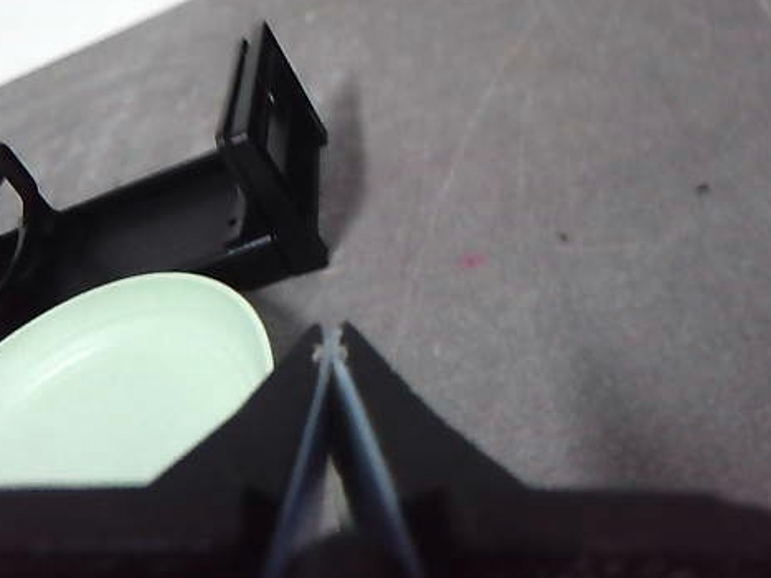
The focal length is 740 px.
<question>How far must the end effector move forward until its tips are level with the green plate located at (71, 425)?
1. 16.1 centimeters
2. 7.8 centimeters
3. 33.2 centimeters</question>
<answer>1.</answer>
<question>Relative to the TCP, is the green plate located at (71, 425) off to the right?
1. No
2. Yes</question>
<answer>1.</answer>
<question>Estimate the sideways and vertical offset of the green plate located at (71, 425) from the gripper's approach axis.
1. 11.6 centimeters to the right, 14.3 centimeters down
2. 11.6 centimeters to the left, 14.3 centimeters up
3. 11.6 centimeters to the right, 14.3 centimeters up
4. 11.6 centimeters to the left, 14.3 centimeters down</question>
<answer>4.</answer>
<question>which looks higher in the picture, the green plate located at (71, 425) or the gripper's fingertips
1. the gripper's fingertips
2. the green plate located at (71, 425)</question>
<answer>1.</answer>
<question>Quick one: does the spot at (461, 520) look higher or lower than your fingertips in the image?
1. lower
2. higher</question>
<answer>1.</answer>
